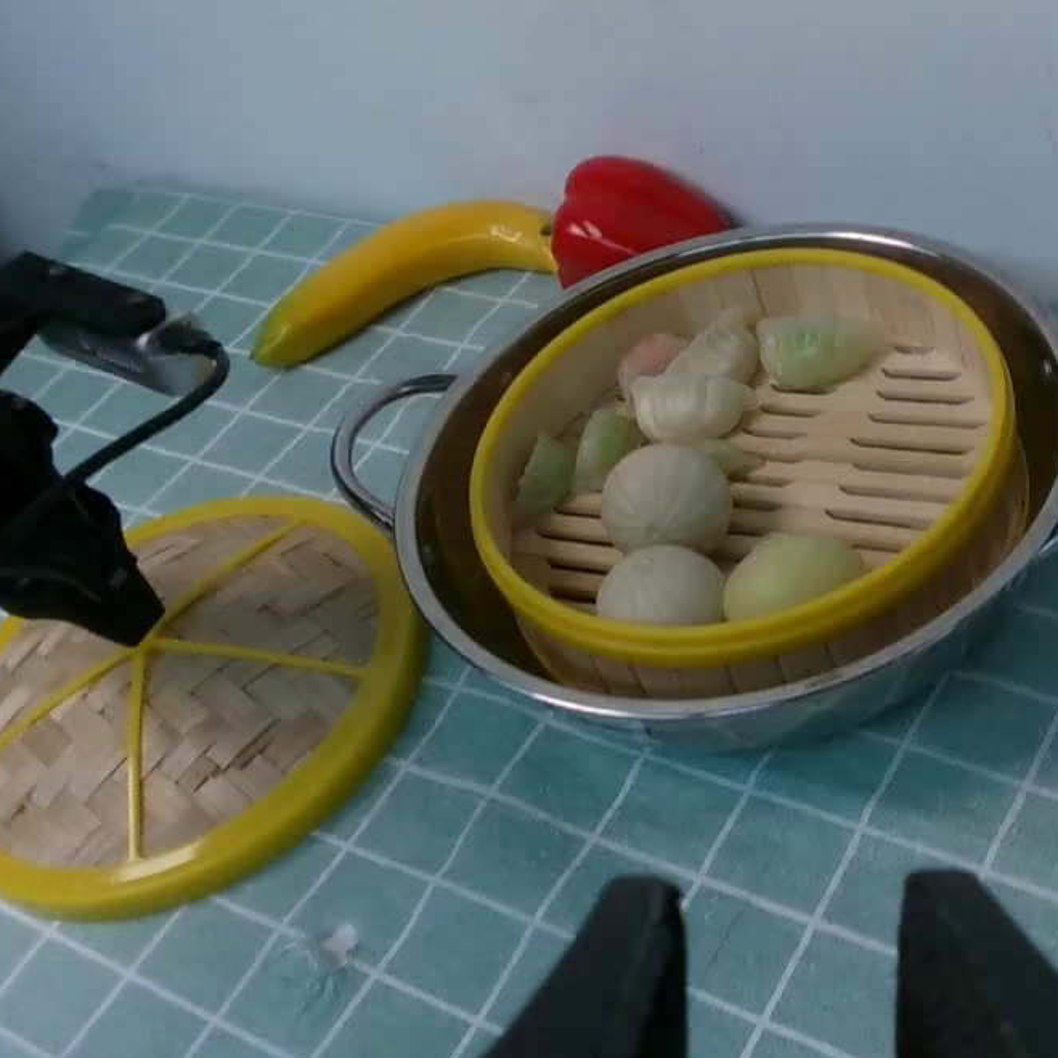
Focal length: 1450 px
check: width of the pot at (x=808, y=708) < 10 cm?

No

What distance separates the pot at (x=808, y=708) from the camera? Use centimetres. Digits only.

51.1

